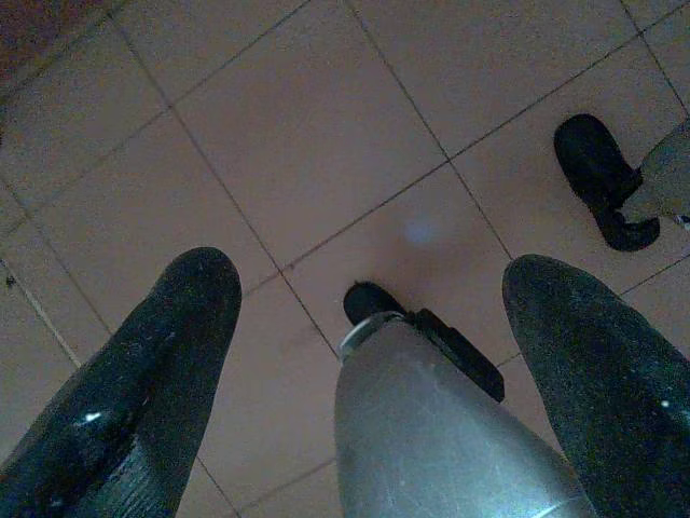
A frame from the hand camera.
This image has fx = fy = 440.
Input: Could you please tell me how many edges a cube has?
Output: A cube has twelve edges.
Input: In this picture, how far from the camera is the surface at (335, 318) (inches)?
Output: By my estimate, the surface at (335, 318) is 25.7 in from the camera.
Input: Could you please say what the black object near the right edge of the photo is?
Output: It appears to be a black sandal or slipper being worn on someone's foot.
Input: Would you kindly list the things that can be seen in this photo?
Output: There are two dark gripper fingers, a grey rounded object between them, black footwear and a tiled floor.
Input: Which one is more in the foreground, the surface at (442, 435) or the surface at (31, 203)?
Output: Measured from the camera, the closer of the surface at (442, 435) and the surface at (31, 203) is the surface at (442, 435).
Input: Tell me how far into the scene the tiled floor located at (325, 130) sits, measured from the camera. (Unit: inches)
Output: The depth of the tiled floor located at (325, 130) is 24.3 in.
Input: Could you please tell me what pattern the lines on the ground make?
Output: A grid of squares
